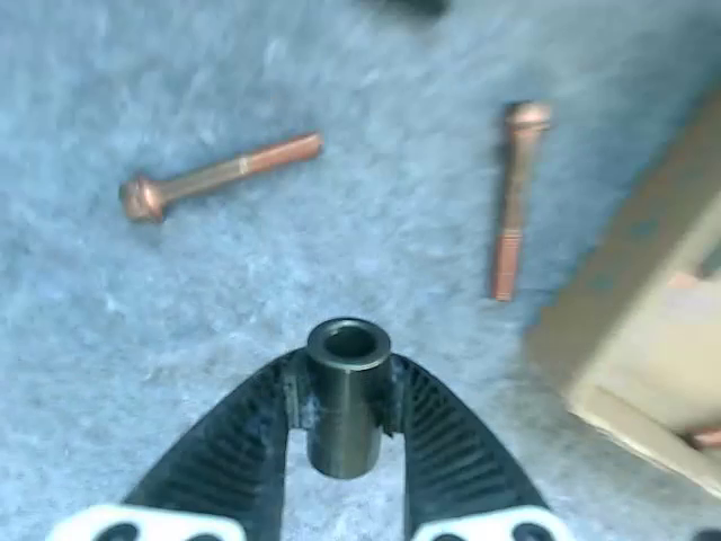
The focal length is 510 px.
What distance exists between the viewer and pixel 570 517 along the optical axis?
23.5 cm

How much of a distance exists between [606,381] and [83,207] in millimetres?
224

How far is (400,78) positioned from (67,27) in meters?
0.12

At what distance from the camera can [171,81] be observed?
18.5cm

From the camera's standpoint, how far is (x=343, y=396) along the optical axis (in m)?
0.11

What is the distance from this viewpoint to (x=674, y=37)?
18.6 centimetres

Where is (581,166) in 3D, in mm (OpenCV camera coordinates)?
(81, -41, 197)

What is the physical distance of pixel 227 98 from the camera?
0.19m

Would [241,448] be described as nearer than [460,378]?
Yes

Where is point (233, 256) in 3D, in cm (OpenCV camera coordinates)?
(-5.6, -0.6, 20.2)

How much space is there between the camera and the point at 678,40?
186 mm

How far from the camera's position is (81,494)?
0.735 feet

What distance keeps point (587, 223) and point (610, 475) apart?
0.12 metres

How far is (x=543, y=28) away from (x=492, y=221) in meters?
0.07

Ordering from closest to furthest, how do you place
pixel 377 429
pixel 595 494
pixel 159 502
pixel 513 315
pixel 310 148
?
pixel 159 502 < pixel 377 429 < pixel 310 148 < pixel 513 315 < pixel 595 494

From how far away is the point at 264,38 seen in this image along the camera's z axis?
18.3cm

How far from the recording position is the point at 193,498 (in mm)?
80

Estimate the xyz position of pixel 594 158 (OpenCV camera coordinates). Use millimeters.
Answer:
(85, -43, 197)

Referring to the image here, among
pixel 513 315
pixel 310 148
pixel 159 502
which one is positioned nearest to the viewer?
pixel 159 502

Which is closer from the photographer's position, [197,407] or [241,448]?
[241,448]

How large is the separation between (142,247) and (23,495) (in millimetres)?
129

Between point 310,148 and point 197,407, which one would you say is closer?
point 310,148

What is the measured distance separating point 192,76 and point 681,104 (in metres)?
0.18
